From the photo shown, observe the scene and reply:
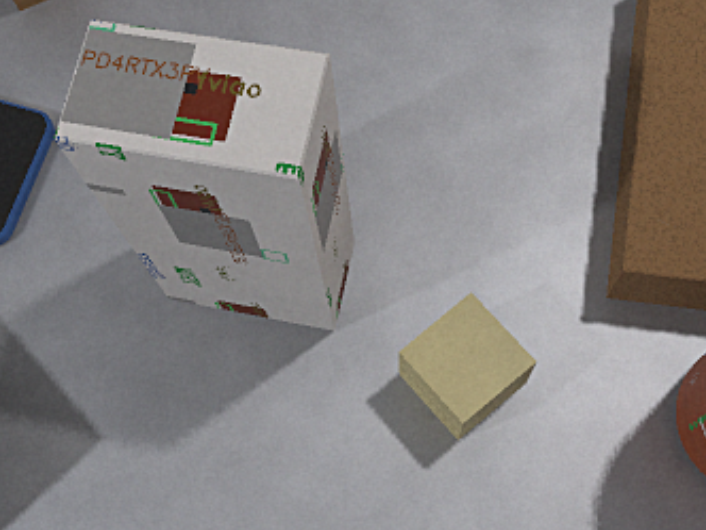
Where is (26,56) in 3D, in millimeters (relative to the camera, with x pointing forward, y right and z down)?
(514, -164, -105)

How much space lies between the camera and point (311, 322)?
1.485 feet

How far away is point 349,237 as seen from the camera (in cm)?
45.0

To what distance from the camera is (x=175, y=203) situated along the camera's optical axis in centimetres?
34.6

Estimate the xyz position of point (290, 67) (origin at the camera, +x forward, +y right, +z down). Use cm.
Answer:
(31.7, -1.9, -6.0)

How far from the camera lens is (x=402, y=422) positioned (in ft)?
1.455

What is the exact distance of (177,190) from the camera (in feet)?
1.096

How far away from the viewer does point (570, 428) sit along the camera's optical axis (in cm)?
43.9

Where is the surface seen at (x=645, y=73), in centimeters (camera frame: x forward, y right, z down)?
(45.2, 12.2, -8.0)

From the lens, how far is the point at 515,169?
18.91 inches

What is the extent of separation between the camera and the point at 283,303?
0.433 metres

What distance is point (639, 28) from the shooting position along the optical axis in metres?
0.483
